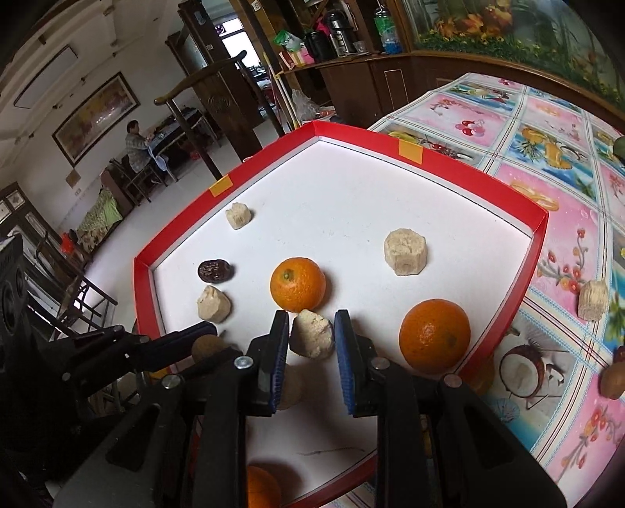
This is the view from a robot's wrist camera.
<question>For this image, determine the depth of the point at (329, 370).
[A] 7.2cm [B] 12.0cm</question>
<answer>[B]</answer>
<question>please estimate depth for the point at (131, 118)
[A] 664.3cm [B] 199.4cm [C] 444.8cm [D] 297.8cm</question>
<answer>[D]</answer>
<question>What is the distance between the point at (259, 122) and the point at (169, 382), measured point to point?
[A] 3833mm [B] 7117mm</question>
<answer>[A]</answer>
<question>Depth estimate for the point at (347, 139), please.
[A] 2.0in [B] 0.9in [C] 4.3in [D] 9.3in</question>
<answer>[D]</answer>
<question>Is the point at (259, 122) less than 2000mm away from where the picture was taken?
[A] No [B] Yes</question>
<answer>[A]</answer>
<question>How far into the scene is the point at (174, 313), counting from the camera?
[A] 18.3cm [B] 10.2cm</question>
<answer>[A]</answer>
